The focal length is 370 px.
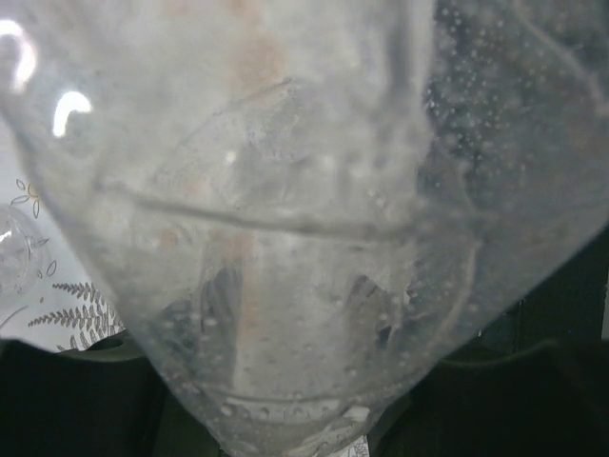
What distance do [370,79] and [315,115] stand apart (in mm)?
41

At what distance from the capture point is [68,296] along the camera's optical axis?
0.731 ft

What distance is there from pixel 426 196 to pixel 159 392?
19.5 centimetres

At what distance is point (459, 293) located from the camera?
0.234 metres

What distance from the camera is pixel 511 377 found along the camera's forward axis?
0.046 meters

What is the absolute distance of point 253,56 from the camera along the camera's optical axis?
22.2 centimetres

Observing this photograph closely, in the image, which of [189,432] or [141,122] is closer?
[189,432]

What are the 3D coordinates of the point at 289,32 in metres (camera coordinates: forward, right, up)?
(0.223, -0.004, 0.120)

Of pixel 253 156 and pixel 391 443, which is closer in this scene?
pixel 391 443

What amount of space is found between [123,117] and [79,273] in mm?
97

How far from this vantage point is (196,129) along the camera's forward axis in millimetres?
220

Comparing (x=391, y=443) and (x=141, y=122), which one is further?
(x=141, y=122)

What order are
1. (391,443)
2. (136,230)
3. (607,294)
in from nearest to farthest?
(391,443) → (136,230) → (607,294)

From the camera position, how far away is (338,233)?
223 millimetres

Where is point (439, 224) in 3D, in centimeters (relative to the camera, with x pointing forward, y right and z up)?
(22.9, 8.7, 0.5)

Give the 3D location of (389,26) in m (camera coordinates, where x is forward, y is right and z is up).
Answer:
(0.227, 0.057, 0.126)

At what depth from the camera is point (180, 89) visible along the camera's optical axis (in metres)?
0.220

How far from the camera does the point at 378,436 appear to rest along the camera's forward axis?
0.087 metres

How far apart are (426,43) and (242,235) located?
0.167 meters

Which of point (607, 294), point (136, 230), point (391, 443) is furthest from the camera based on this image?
point (607, 294)

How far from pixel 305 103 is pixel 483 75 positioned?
0.120 metres

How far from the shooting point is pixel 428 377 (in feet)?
0.215

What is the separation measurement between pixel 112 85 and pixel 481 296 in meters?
0.261
